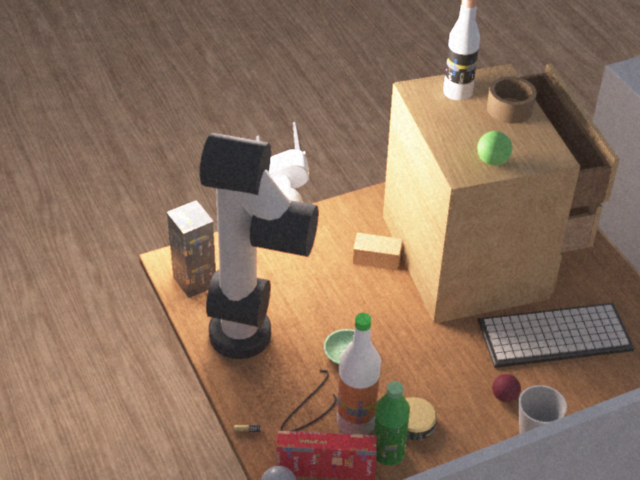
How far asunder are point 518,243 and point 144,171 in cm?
210.0

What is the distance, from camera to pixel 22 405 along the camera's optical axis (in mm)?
3482

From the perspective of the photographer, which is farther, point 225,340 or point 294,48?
point 294,48

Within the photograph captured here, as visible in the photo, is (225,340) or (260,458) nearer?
(260,458)

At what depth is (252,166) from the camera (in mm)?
2118

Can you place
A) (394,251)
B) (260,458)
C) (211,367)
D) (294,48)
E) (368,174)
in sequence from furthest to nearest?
(294,48), (368,174), (394,251), (211,367), (260,458)

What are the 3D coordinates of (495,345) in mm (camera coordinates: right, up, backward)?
(364, -219, -2464)

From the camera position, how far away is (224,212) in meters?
2.21

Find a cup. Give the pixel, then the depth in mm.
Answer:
[540,407], 2323 mm

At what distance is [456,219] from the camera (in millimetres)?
2320

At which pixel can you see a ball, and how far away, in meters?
(506,388), 2.340 meters

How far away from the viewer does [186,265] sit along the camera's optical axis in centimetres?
249.1

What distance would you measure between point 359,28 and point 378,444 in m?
2.95

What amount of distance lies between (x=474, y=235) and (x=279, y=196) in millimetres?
432

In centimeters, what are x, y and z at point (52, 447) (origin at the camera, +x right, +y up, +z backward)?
(-76.1, -59.0, -337.8)

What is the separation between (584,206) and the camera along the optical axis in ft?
8.10

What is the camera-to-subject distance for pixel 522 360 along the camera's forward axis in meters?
2.44

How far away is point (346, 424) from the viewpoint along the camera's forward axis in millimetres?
2293

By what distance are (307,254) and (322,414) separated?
1.132 ft
